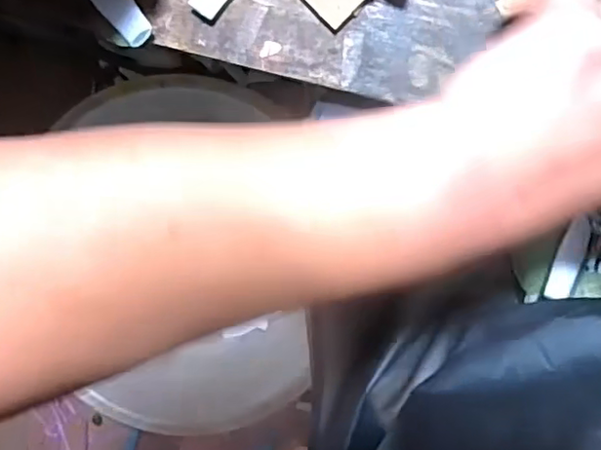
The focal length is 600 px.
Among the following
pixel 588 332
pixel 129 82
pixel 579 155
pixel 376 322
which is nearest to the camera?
pixel 579 155

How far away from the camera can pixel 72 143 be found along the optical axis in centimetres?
15.4

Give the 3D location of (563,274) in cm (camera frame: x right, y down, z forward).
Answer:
(17.9, 3.3, 42.0)

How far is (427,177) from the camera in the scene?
0.621ft

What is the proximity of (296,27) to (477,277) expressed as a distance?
0.732ft

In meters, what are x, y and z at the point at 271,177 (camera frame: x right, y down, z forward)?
(-0.008, -0.014, 0.171)

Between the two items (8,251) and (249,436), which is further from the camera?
(249,436)

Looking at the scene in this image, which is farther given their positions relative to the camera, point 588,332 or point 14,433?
point 14,433

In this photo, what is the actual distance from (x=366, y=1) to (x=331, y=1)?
2.5 centimetres

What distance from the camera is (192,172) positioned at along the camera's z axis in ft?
0.530

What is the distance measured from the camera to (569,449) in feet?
0.743

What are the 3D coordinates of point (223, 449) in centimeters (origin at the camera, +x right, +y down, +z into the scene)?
(-17.5, 50.9, 139.6)

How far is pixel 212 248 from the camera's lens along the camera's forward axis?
157 mm

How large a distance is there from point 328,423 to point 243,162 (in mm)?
313

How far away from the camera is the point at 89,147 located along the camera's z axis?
6.08 inches

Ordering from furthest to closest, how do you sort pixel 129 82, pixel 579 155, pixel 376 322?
1. pixel 129 82
2. pixel 376 322
3. pixel 579 155

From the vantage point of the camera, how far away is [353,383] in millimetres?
416

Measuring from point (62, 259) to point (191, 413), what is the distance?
2.711 ft

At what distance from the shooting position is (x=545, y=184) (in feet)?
0.699

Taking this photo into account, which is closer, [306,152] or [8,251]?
[8,251]

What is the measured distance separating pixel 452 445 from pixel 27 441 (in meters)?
1.369

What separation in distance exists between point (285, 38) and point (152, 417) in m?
0.702

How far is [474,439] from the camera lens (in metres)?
0.260
